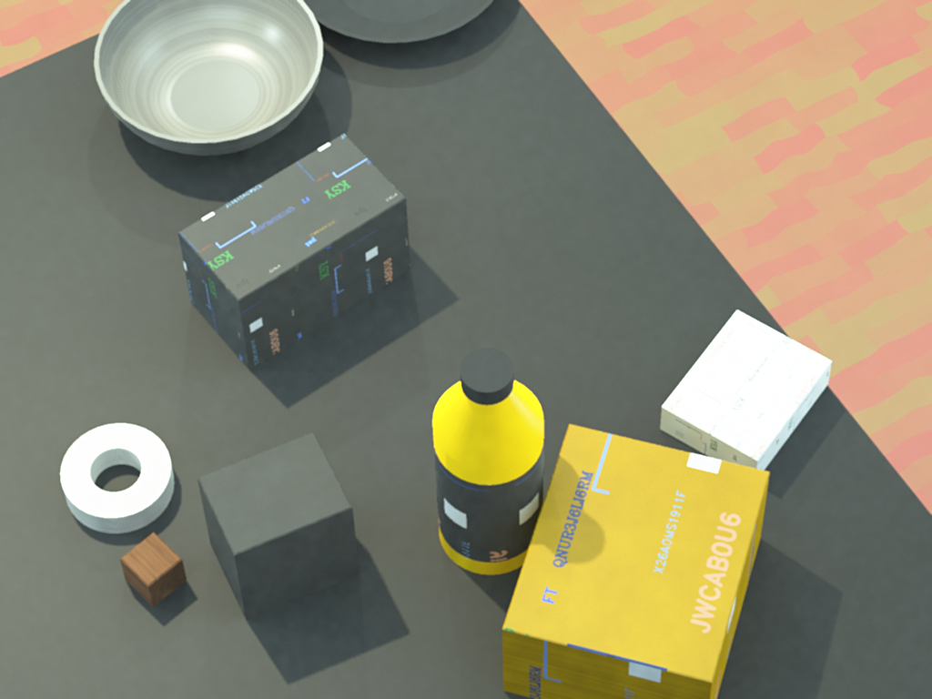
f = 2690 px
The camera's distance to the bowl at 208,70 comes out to 1.84 m.
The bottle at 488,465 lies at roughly 1.52 m from the camera.
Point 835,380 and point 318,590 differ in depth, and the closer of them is point 318,590.
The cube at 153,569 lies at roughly 1.59 m from the camera.
